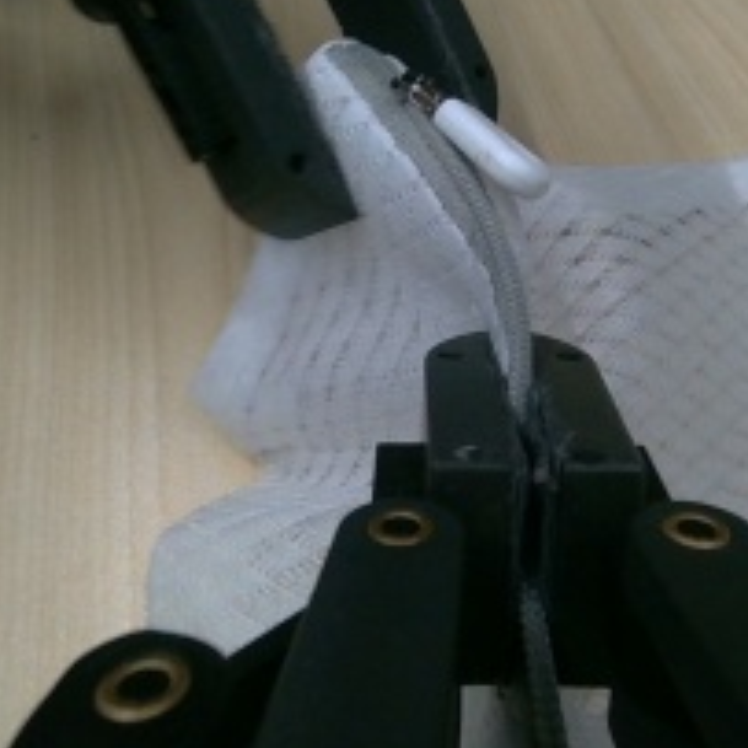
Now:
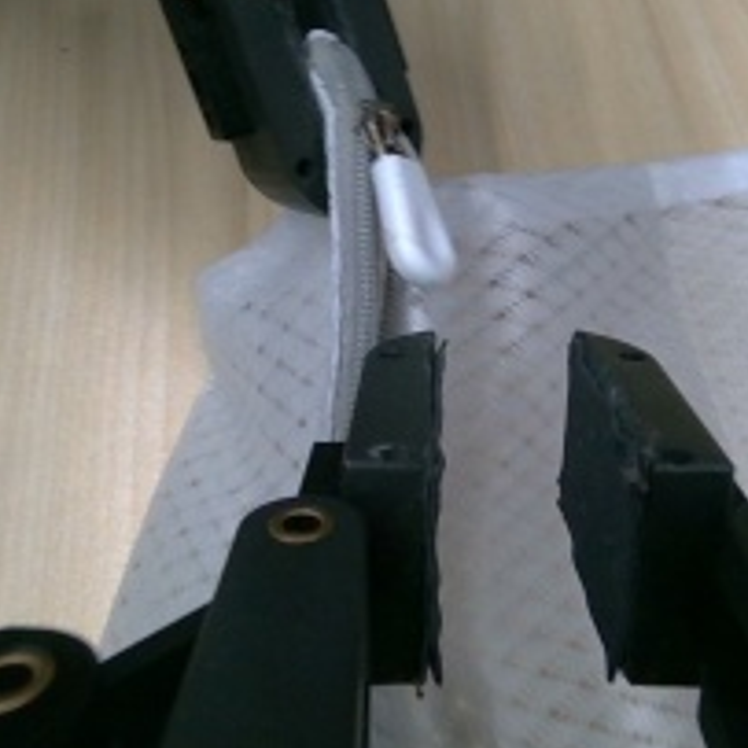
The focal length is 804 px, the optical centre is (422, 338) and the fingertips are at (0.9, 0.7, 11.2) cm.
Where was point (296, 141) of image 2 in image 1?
[285, 136]
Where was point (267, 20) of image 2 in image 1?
[236, 15]
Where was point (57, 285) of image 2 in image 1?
[37, 360]
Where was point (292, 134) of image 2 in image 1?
[280, 129]
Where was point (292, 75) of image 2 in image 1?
[270, 68]
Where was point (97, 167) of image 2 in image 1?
[74, 240]
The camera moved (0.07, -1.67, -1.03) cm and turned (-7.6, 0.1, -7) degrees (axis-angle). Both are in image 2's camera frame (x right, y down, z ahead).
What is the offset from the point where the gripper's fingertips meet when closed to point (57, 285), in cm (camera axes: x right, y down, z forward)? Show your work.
In image 1: (37, 360)
Lens distortion: small
With the camera's turn undone = (37, 360) rotated by (7.6, -0.1, 7) degrees = (39, 205)
Shift in y = 205 - 285 = -80 px
Pixels from centre = 205 - 338 = -133 px
Depth = (focal length · move down - pixels from centre · move ahead) / shift = (804 · (-1.67) - (-133) · (-1.03)) / (-80) = (-1342.68 - 136.99) / (-80) = -1479.67 / (-80) = 18.5 cm
Right of the camera = (x - centre x) · depth / focal length = (57 - 422) · 18.5 / 804 = -8.4 cm
Down from the camera = (y - centre y) · depth / focal length = (285 - 338) · 18.5 / 804 = -1.2 cm
Offset = (right, down, depth) - fingertips = (-8.4, -1.2, 18.5) - (0.9, 0.7, 11.2) = (-9.3, -1.9, 7.3) cm
Would the fingertips close on that exact spot? no
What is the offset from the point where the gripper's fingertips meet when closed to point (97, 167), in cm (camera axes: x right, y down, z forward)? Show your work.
In image 1: (74, 240)
Lens distortion: small
With the camera's turn undone = (74, 240) rotated by (7.6, -0.1, 7) degrees = (84, 86)
Shift in y = 86 - 167 = -81 px
Pixels from centre = 86 - 338 = -252 px
Depth = (focal length · move down - pixels from centre · move ahead) / shift = (804 · (-1.67) - (-252) · (-1.03)) / (-81) = (-1342.68 - 259.56) / (-81) = -1602.24 / (-81) = 19.8 cm
Right of the camera = (x - centre x) · depth / focal length = (97 - 422) · 19.8 / 804 = -8.0 cm
Down from the camera = (y - centre y) · depth / focal length = (167 - 338) · 19.8 / 804 = -4.2 cm
Offset = (right, down, depth) - fingertips = (-8.0, -4.2, 19.8) - (0.9, 0.7, 11.2) = (-8.9, -4.9, 8.6) cm
Would the fingertips close on that exact spot? no
